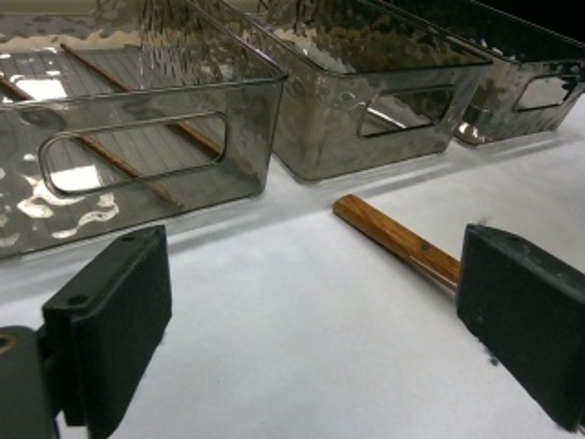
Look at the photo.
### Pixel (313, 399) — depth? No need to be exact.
around 16 centimetres

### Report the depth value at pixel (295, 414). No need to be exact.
around 15 centimetres

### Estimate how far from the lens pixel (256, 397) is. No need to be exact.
around 15 centimetres

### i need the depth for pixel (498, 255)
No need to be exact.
around 8 centimetres

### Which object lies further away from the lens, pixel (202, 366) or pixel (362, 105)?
pixel (362, 105)

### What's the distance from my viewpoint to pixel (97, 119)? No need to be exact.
around 16 centimetres

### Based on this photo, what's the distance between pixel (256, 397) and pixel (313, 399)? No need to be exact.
around 2 centimetres

